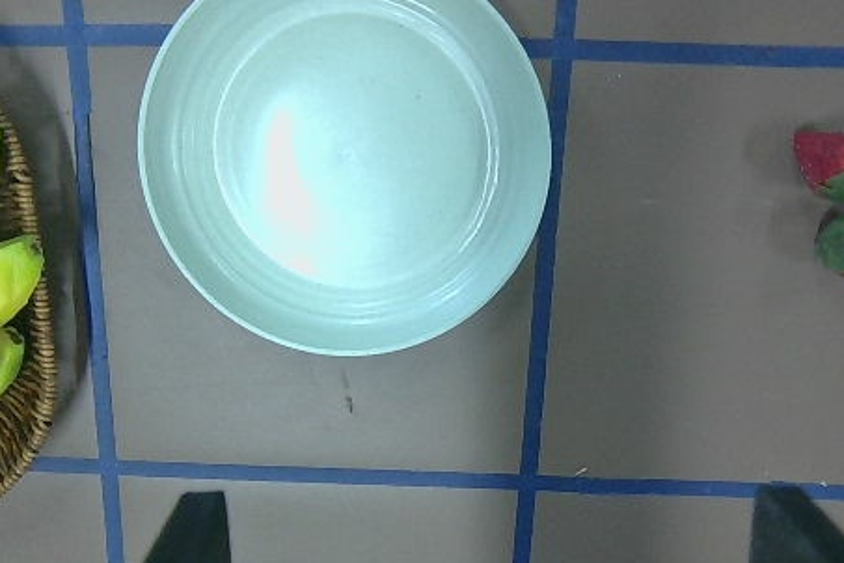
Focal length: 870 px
- range to the small red strawberry at 831,159 (m): 0.410
- the small red strawberry at 831,159 horizontal offset from tool tip (m; count right as positive): 0.173
- finger-to-plate at 347,148 gap (m): 0.300
